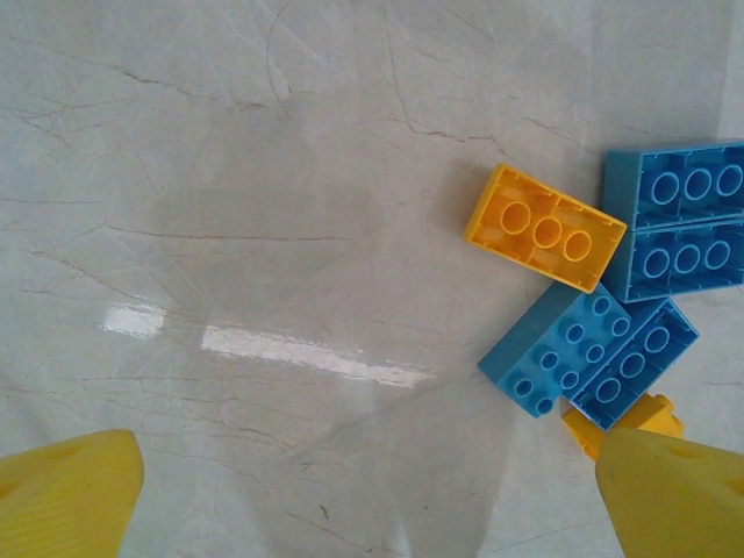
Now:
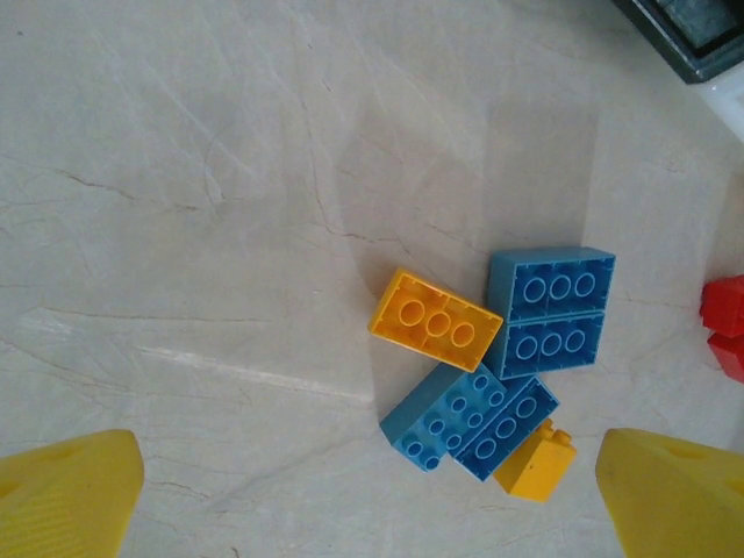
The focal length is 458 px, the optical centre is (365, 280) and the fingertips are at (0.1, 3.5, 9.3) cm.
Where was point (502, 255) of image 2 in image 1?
[620, 150]
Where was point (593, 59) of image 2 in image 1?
out of view
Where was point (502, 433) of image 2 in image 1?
[628, 371]
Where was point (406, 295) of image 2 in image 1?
[508, 195]
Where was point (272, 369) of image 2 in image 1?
[354, 297]
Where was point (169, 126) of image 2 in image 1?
[225, 6]
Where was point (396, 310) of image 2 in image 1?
[497, 213]
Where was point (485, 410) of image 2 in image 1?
[607, 342]
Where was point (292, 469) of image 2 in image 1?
[381, 416]
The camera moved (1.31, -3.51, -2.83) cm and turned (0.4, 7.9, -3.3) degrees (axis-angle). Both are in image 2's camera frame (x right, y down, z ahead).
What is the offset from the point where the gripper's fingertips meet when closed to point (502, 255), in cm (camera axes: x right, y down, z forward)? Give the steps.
In image 1: (620, 150)
Lens distortion: small
Without the rotation = (620, 150) rotated by (-0.4, -7.9, 3.3) degrees = (549, 174)
Parallax in y = 174 - 255 = -81 px
Pixels from centre = 174 - 280 = -106 px
Depth = (focal length × move down - pixels from centre × move ahead) / parallax = (458 × (-3.51) - (-106) × (-2.83)) / (-81) = (-1607.58 - 299.98) / (-81) = -1907.56 / (-81) = 23.6 cm
Right of the camera = (x - centre x) × depth / focal length = (502 - 365) × 23.6 / 458 = 7.1 cm
Down from the camera = (y - centre y) × depth / focal length = (255 - 280) × 23.6 / 458 = -1.3 cm
From the fingertips = (right, down, depth) - fingertips = (7.1, -1.3, 23.6) - (0.1, 3.5, 9.3) = (7.0, -4.8, 14.3) cm
Is that point where the fingertips would close? no
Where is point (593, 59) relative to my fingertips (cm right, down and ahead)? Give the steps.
In image 1: out of view, so can't triangulate
Depth ≈ 22.3 cm
Right of the camera ≈ 11.3 cm
Down from the camera ≈ -10.9 cm
From the fingertips = (right, down, depth) - fingertips = (11.3, -10.9, 22.3) - (0.1, 3.5, 9.3) = (11.2, -14.4, 13.0) cm
Is that point where the fingertips would close? no
